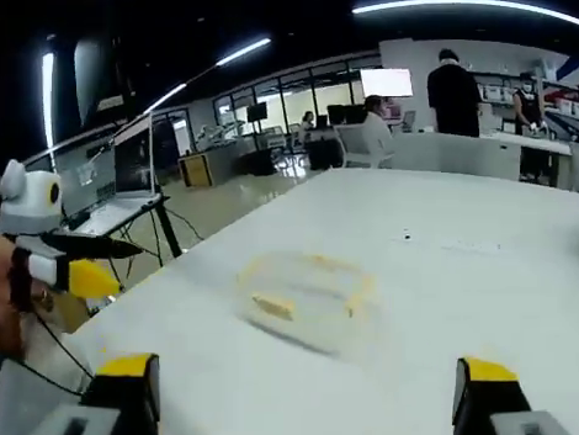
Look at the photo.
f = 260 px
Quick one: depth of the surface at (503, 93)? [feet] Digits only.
9.2
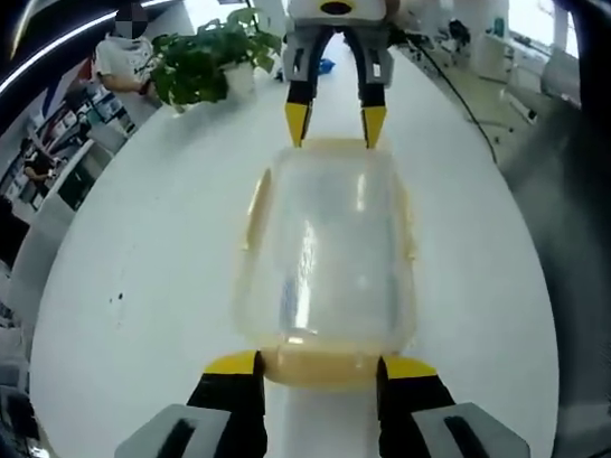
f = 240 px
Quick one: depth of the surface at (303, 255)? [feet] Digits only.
0.7
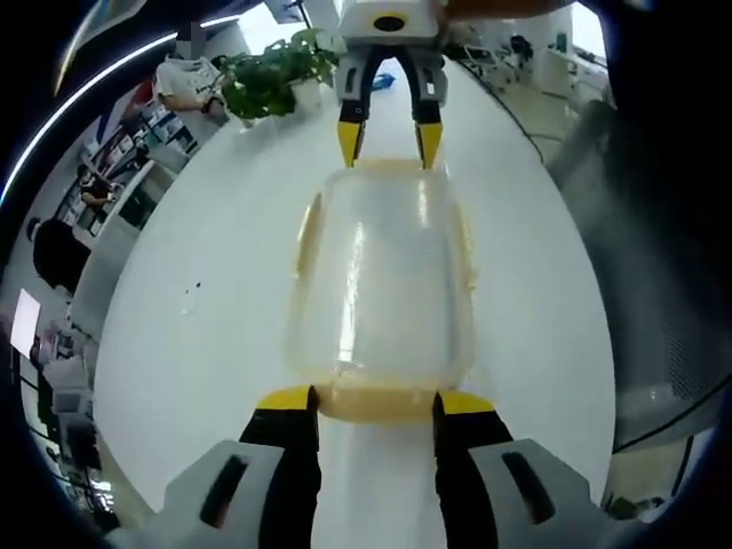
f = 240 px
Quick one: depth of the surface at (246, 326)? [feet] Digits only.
0.9
